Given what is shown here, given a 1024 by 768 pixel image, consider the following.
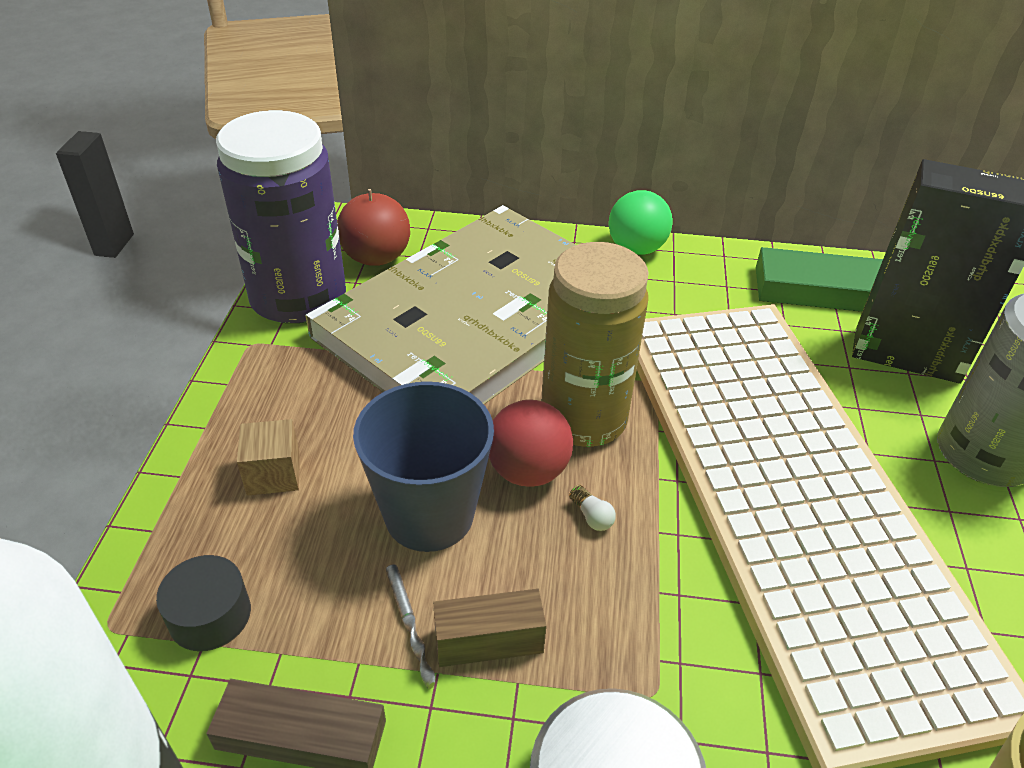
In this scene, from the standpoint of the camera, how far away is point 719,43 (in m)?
0.88

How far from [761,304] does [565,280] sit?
272mm

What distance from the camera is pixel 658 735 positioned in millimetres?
423

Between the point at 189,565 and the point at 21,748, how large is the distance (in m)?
0.29

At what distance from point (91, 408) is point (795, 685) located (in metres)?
1.39

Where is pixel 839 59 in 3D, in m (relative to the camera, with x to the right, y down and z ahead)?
(0.330, -0.327, 0.872)

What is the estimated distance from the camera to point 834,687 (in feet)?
1.52

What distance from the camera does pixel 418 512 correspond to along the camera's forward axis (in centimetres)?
49.8

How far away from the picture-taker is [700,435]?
1.942 feet

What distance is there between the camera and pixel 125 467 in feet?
4.68

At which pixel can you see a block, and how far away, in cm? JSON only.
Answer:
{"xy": [297, 726], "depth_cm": 43.8}

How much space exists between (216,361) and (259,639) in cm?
24.6

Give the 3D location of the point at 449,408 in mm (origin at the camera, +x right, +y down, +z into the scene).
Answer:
(-39, 15, 537)

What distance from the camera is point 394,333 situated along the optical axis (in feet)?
2.13

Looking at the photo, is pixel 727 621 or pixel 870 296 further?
pixel 870 296

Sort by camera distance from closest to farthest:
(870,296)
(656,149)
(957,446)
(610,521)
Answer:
1. (610,521)
2. (957,446)
3. (870,296)
4. (656,149)

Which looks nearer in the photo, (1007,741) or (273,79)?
(1007,741)

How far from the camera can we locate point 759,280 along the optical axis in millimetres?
735
